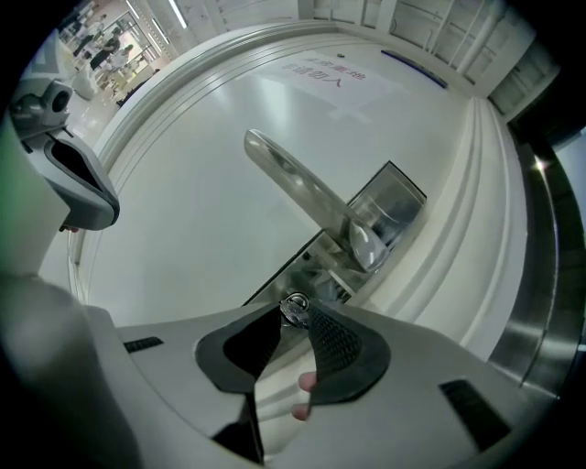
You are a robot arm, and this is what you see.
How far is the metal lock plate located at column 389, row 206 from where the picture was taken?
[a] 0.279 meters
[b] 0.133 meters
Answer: [b] 0.133 meters
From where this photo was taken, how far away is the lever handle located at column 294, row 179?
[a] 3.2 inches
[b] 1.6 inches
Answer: [a] 3.2 inches
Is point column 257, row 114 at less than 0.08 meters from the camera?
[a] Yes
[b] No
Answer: [b] No
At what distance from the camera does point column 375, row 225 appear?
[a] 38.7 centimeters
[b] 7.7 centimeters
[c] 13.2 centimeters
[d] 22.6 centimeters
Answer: [c] 13.2 centimeters
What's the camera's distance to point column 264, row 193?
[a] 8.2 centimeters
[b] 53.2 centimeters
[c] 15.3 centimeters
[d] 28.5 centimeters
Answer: [c] 15.3 centimeters
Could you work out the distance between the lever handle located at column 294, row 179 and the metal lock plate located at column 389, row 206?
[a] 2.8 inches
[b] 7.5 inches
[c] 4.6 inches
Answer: [c] 4.6 inches
